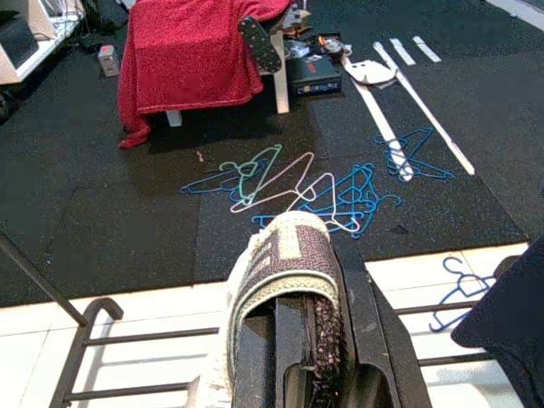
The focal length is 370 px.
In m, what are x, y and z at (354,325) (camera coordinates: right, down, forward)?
(0.016, 0.023, 0.071)

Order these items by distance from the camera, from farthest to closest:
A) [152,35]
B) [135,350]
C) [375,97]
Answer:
[375,97] > [152,35] > [135,350]

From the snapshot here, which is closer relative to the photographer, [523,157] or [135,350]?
[135,350]

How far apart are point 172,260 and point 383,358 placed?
3.296 feet

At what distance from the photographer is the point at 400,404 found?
63 mm

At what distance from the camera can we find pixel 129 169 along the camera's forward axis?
4.338 feet

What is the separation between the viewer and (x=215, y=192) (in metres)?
1.201

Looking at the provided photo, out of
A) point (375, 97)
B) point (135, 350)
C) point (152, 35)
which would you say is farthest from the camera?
point (375, 97)

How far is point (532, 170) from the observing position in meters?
1.163

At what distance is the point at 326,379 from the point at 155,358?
868mm

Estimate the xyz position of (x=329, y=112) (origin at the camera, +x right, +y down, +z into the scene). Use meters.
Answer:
(0.229, -0.362, 1.477)

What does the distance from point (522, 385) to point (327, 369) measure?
708 mm

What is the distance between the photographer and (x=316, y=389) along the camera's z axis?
0.066 metres

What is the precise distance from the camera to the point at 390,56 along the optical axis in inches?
70.90

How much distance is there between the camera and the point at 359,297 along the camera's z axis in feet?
0.251

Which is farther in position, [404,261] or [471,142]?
[471,142]

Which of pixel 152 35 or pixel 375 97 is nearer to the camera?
pixel 152 35

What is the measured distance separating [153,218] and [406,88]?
45.39 inches

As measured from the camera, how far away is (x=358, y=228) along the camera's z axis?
104.0cm

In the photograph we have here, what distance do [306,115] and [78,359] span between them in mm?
1109

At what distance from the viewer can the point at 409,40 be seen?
191.2 cm

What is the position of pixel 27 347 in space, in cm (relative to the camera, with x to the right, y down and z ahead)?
(-57.3, 33.7, 87.9)

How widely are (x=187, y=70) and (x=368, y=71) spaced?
868mm
